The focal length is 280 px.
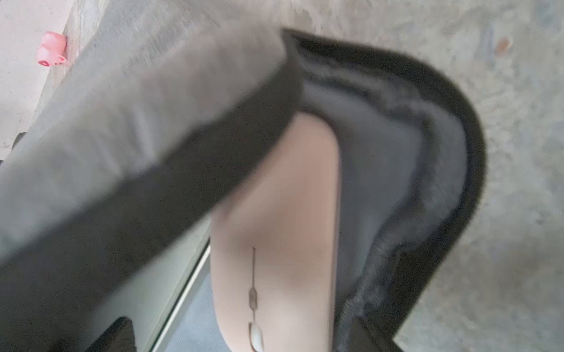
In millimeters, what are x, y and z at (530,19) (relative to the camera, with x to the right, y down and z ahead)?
(87, -53, 110)

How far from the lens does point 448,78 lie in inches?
4.78

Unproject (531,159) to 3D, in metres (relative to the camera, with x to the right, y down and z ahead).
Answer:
(0.085, -0.006, 0.111)

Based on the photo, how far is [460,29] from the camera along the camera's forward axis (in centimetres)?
12.1

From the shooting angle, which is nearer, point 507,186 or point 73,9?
point 507,186

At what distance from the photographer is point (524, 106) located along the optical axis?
0.364 ft

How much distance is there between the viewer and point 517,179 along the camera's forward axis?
0.112 meters

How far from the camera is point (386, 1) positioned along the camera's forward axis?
0.136 metres

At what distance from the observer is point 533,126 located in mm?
110

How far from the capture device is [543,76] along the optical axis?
109mm

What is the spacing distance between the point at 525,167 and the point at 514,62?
0.035 metres

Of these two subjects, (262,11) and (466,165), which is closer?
(466,165)

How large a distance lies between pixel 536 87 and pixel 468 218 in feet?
0.158

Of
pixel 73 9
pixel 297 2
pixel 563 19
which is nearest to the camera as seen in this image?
pixel 563 19

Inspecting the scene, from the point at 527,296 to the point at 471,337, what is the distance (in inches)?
0.93

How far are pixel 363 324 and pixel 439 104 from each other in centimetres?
8.4

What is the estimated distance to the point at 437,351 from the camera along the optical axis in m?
0.124

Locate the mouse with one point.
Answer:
[278, 240]
